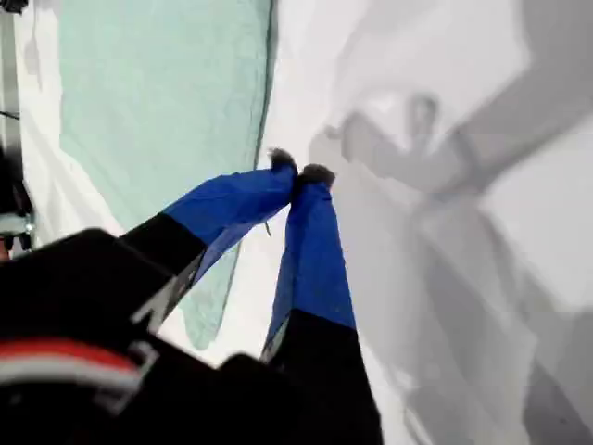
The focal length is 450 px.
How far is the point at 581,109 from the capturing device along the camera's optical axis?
0.141 m

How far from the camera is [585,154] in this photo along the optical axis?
14.3 centimetres

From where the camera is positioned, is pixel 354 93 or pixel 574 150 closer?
pixel 574 150

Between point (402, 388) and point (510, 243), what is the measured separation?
9.3 centimetres

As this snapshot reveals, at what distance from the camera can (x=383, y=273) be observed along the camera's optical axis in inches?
8.40

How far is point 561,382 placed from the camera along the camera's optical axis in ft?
0.540

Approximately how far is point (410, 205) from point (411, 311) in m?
0.049

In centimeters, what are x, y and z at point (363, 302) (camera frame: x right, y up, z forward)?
(3.5, -4.0, 22.6)

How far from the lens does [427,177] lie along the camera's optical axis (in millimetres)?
186

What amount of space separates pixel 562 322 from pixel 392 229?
0.073m

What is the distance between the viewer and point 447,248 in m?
0.186

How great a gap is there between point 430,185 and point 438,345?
70 millimetres

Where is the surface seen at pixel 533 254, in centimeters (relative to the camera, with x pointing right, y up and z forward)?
(8.5, -1.1, 16.2)

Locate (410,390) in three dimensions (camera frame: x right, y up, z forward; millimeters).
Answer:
(55, -79, 215)

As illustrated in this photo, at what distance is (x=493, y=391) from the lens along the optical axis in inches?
7.25

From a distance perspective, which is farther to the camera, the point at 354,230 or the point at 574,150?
the point at 354,230

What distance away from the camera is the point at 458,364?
0.194 metres

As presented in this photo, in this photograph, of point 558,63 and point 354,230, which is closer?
point 558,63

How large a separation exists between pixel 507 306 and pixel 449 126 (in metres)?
0.072

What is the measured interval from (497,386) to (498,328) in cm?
2.5

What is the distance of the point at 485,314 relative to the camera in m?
0.180
